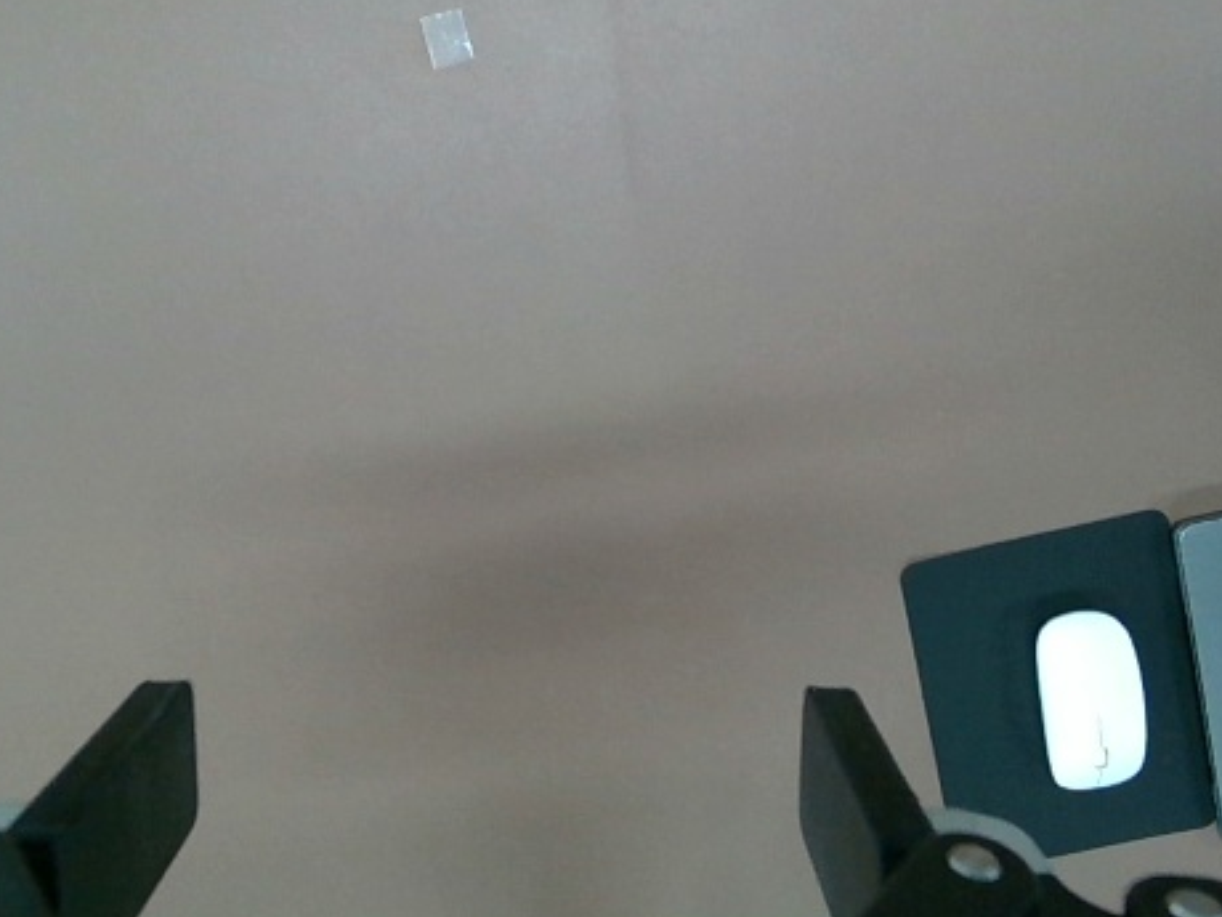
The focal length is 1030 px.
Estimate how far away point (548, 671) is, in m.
0.625
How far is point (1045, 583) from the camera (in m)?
0.609
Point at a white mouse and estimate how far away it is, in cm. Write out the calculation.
Pixel: (1085, 655)
Edge pixels: (1043, 705), (1143, 693)
Apparent size = √((1143 − 1043)² + (705 − 693)²) = 101 px
Real size ≈ 5.9 cm
Distance = focal length × real size ÷ apparent size = 1030 × 5.9 ÷ 101 = 60.2 cm
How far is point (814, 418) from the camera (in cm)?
60.4
